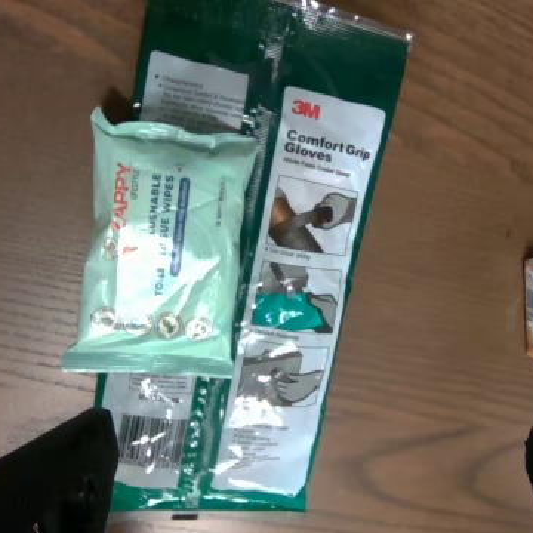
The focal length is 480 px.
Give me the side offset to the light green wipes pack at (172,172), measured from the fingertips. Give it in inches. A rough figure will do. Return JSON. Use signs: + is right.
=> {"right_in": -3}
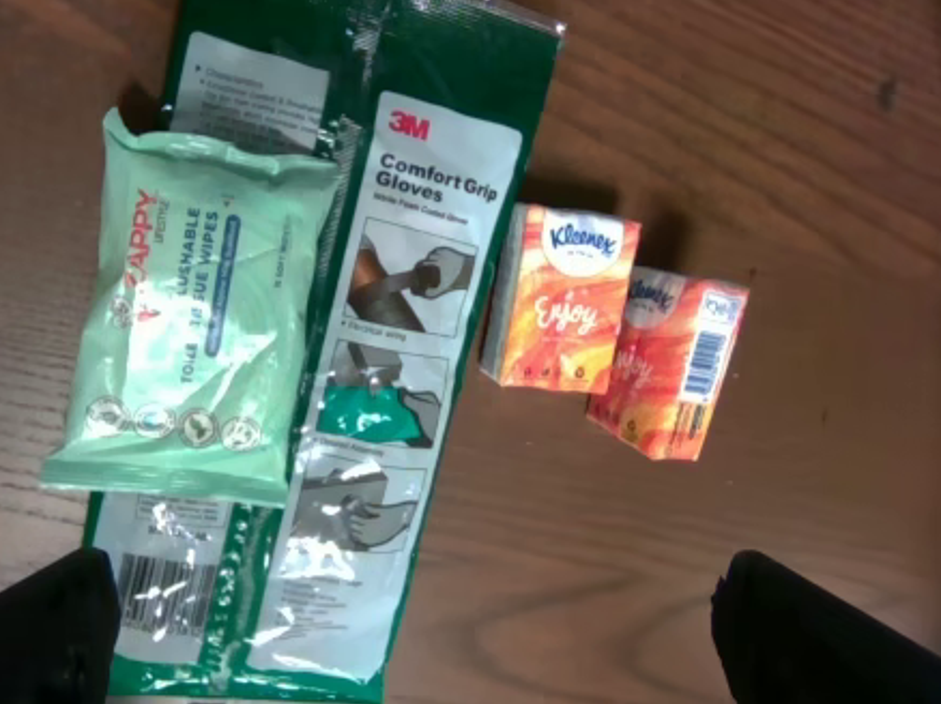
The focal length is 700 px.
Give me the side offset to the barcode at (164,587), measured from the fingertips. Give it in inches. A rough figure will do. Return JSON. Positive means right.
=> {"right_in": -4}
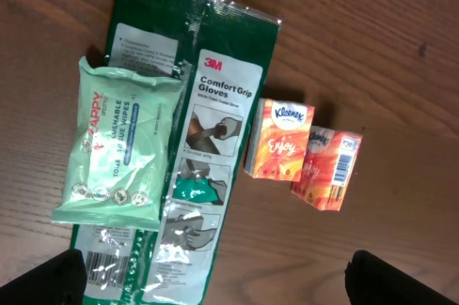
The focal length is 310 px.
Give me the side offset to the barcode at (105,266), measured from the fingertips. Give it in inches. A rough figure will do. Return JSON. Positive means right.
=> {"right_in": -4}
